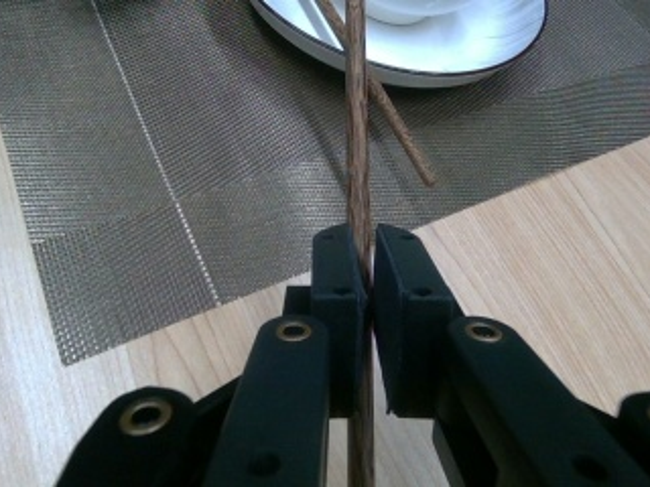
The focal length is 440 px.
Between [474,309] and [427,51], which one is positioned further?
[427,51]

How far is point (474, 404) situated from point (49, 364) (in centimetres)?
14.4

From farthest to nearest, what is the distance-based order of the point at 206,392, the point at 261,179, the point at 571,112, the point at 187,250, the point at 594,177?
1. the point at 571,112
2. the point at 594,177
3. the point at 261,179
4. the point at 187,250
5. the point at 206,392

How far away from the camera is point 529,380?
6.2 cm

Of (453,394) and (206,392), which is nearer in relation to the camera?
(453,394)

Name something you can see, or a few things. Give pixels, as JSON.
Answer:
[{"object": "wooden chopstick", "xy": [356, 130]}]

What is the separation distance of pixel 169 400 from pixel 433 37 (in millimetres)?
253

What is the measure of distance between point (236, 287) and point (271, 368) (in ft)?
0.365

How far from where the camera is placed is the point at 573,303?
0.655 ft

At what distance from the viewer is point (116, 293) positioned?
16.3 centimetres

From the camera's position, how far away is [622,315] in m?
0.202

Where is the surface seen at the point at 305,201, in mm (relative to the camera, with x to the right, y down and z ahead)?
(-9, -19, 197)

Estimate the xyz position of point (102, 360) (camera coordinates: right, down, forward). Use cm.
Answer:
(-7.8, 4.1, 15.2)

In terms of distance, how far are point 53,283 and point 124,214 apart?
3.7 cm

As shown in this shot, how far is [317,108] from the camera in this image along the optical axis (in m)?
0.223

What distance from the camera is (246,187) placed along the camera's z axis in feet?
0.638

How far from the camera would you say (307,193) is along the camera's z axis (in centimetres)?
19.8

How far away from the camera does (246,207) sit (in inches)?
7.47
